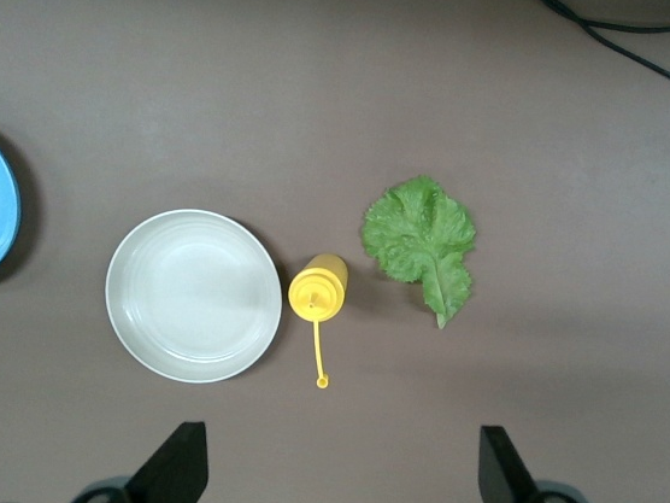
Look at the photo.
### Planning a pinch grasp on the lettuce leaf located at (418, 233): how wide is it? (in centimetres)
14.1 centimetres

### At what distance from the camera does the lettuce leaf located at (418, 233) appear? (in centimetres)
51.9 centimetres

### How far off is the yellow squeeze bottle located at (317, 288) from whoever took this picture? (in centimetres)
38.9 centimetres

